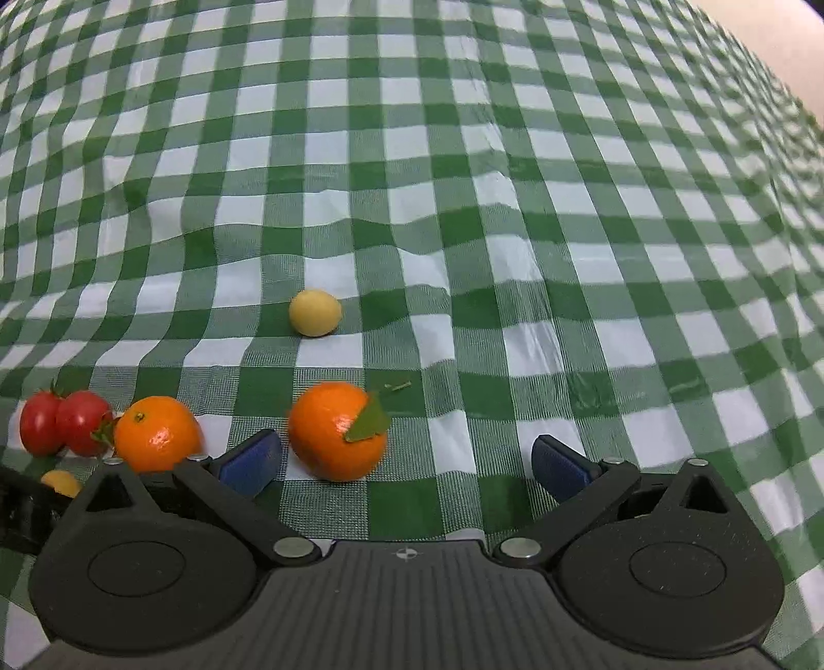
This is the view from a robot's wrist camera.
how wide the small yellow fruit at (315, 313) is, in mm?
That'd be about 28 millimeters.
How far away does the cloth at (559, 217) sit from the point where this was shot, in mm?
The camera is 238 millimeters from the cloth at (559, 217).
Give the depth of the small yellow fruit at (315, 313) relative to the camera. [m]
Somewhere near 0.198 meters.
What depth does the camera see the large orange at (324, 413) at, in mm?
128 millimeters.
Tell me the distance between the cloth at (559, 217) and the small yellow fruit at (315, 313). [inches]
Straight line: 6.7 inches.
